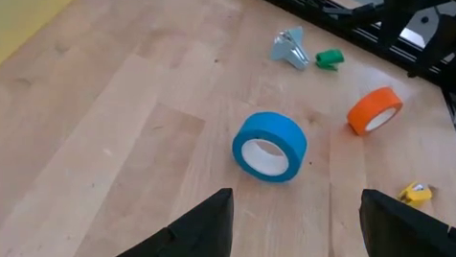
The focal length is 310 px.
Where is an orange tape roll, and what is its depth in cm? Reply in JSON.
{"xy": [376, 107], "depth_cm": 34.7}
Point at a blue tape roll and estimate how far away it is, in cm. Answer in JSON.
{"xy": [275, 132], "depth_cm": 24.7}
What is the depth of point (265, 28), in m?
0.44
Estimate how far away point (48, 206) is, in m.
0.21
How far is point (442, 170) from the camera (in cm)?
41.5
